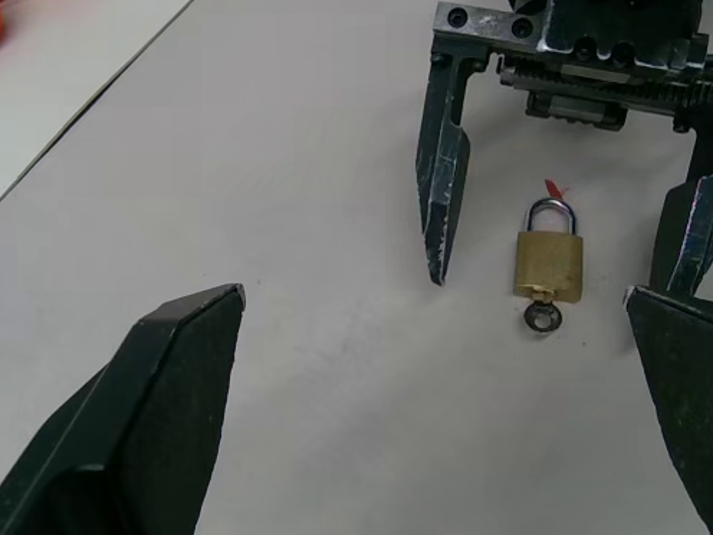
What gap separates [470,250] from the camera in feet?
0.673

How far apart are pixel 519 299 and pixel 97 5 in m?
0.279

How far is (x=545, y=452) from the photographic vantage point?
0.167 metres

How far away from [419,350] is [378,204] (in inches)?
2.42

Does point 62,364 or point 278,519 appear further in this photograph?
point 62,364

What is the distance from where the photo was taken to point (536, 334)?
18.6cm

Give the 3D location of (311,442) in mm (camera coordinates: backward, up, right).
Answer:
(-180, -55, -14)

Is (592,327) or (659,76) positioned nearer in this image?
(659,76)

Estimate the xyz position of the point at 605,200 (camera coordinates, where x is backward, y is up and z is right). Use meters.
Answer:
(-0.207, 0.025, 0.093)

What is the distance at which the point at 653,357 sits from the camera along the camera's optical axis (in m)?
0.091

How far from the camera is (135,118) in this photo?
267 mm

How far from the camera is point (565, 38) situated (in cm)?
14.3

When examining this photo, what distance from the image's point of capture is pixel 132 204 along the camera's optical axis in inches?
9.49

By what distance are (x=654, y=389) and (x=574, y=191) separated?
134 millimetres

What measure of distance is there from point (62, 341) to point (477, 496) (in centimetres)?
15.8

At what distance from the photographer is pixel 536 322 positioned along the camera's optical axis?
0.615ft

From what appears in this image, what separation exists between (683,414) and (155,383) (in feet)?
0.245

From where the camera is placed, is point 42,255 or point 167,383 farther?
point 42,255

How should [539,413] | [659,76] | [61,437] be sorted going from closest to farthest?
[61,437] → [659,76] → [539,413]

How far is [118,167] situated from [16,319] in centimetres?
7.6

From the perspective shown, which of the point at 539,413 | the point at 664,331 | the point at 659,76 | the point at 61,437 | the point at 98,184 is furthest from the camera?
the point at 98,184

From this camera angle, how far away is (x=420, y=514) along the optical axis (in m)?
0.164

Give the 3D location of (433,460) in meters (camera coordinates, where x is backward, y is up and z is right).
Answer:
(-0.171, -0.059, 0.024)
